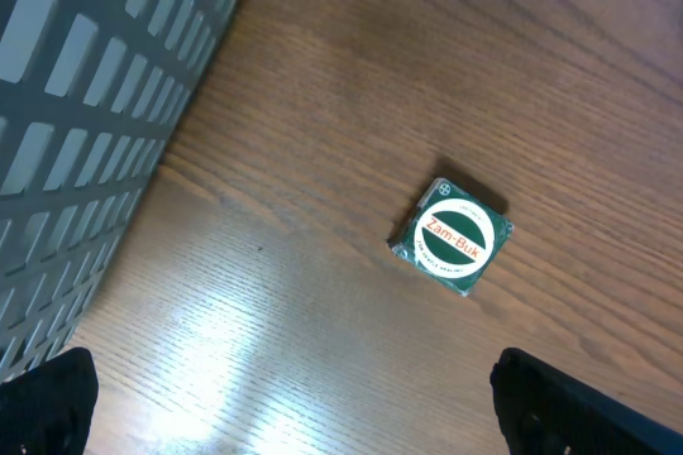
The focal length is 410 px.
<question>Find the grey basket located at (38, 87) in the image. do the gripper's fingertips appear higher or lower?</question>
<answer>lower</answer>
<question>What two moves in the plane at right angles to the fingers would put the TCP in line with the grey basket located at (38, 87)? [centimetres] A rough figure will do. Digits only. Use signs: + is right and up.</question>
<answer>(-8, +6)</answer>
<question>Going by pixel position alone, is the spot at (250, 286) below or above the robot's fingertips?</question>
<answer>above</answer>
